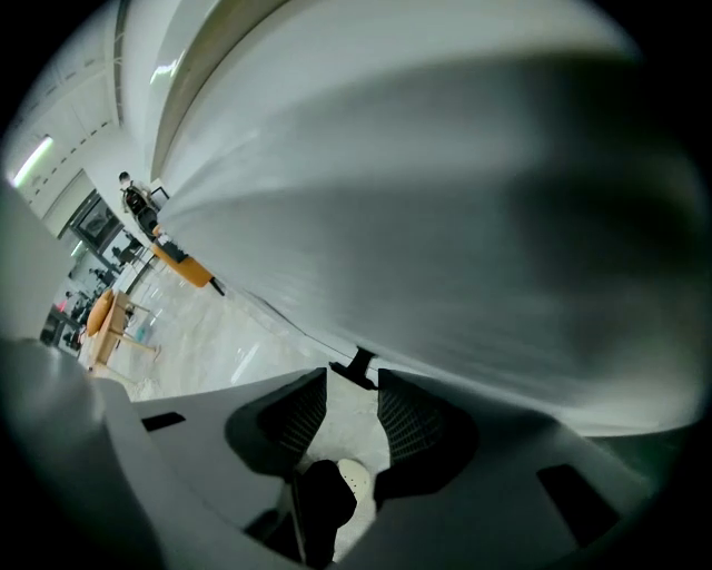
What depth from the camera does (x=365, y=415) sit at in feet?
1.596

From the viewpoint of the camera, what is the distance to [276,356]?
0.671 meters

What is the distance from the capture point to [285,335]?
731 mm

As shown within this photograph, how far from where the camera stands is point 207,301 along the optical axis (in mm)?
985

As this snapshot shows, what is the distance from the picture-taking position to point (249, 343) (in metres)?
0.737

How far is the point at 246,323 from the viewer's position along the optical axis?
0.810m

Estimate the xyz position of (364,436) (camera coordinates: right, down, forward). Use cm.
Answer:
(3.2, 49.2, 44.5)

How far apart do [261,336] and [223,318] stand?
36.6 cm

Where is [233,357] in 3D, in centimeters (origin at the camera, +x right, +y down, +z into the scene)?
(-61.5, 35.7, 70.7)

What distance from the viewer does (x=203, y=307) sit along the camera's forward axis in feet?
3.135

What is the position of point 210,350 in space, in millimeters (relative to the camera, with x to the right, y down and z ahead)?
(-817, 356, 751)

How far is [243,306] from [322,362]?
61.3cm

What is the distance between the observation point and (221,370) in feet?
2.221

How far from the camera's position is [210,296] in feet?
3.297
